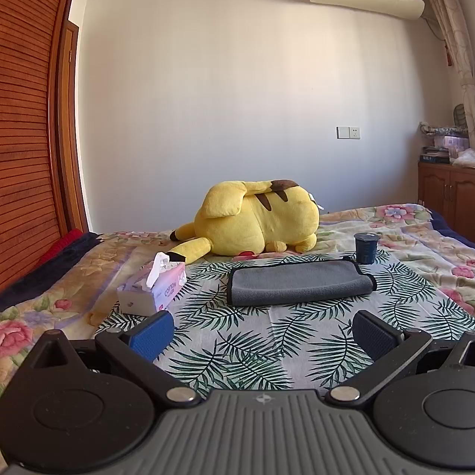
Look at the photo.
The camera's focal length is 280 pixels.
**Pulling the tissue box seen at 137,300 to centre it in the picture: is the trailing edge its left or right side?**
left

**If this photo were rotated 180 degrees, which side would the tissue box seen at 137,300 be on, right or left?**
right

